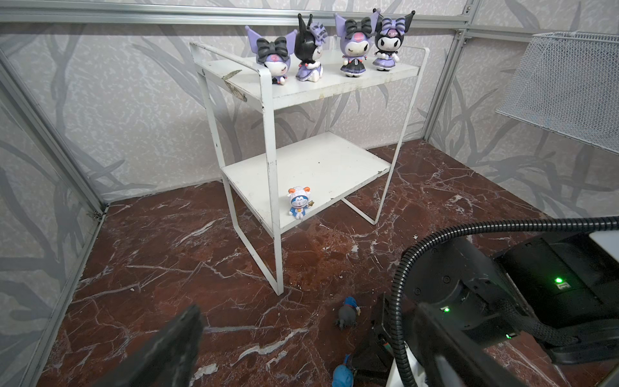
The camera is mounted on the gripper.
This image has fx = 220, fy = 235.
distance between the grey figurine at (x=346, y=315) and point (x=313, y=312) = 6 centimeters
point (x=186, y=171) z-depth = 66 centimeters
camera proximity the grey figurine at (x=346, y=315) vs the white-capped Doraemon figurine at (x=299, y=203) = the white-capped Doraemon figurine
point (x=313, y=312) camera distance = 39 centimeters
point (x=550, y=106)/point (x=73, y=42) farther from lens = point (x=550, y=106)
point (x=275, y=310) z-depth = 39 centimeters
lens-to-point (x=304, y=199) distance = 32 centimeters
